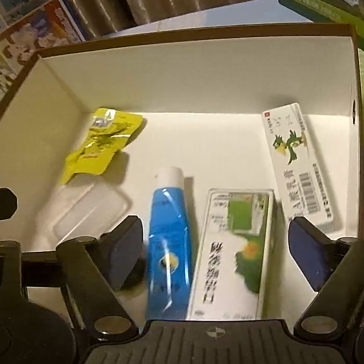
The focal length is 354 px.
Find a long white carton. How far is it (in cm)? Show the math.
Pixel: (297, 162)
Opposite edges: (275, 178), (319, 166)
Span in the image = √((319 − 275)² + (178 − 166)²) = 46 px
Physical span ≈ 3.9 cm
Distance = focal length × physical span ÷ span in the image = 354 × 3.9 ÷ 46 = 30.0 cm
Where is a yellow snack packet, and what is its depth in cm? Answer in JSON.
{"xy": [100, 143], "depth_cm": 38.5}
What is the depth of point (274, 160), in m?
0.307
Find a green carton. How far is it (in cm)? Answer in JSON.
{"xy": [235, 252], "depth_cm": 26.3}
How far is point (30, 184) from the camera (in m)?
0.363
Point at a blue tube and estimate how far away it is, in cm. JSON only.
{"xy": [168, 237], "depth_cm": 30.2}
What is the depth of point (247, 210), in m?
0.281
